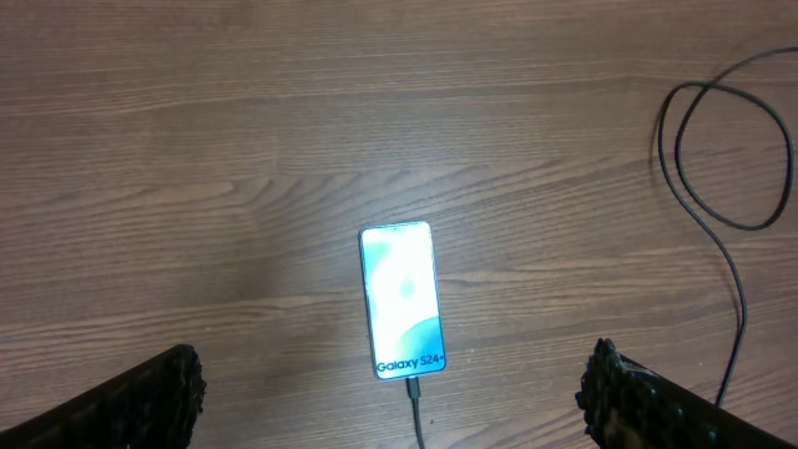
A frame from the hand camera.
How long would the phone be if I held it up to a ruler?
Answer: 15.8 centimeters
Do you know how wide the phone is?
Answer: 7.4 centimeters
How far into the scene is the phone, counting from the camera?
Answer: 42.7 centimeters
